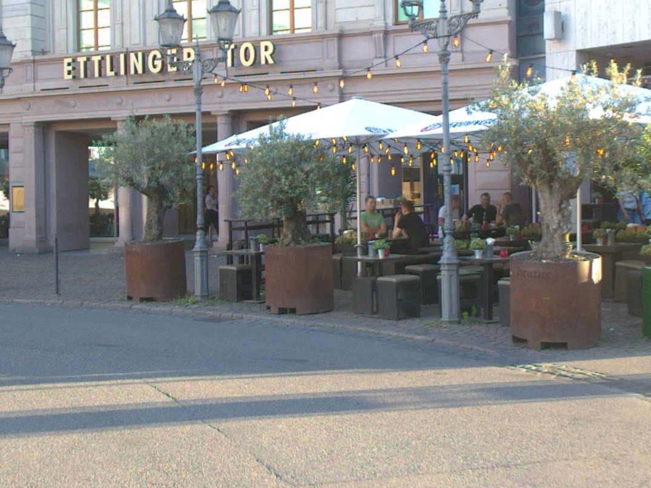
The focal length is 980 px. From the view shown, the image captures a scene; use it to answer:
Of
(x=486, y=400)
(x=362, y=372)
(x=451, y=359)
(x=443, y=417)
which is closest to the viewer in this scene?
(x=443, y=417)

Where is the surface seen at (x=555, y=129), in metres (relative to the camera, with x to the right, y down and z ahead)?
(2.35, -1.11, 9.88)

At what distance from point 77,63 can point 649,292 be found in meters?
18.2

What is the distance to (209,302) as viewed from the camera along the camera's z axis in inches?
582

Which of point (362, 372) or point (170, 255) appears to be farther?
point (170, 255)

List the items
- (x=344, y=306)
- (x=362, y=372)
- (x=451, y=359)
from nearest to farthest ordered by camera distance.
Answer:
(x=362, y=372)
(x=451, y=359)
(x=344, y=306)

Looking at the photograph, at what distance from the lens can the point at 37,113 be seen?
25461 millimetres

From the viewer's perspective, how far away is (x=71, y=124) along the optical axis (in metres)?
25.7

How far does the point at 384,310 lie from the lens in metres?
12.7

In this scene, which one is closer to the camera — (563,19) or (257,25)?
(563,19)

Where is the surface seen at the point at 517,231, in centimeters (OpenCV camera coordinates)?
(303, -18, 1538)

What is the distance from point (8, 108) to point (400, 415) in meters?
21.8

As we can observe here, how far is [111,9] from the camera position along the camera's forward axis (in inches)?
998

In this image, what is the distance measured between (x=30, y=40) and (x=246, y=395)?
2053 cm

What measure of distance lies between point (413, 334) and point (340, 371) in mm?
2743

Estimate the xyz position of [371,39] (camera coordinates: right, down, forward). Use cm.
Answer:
(104, -439, 2179)

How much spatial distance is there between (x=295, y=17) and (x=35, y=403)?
17.5 meters

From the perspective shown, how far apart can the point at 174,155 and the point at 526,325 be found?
23.1ft

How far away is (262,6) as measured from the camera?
23546mm

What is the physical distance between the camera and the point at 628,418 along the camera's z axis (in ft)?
21.8

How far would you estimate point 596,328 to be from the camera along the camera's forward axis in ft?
33.2

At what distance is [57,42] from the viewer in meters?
26.1
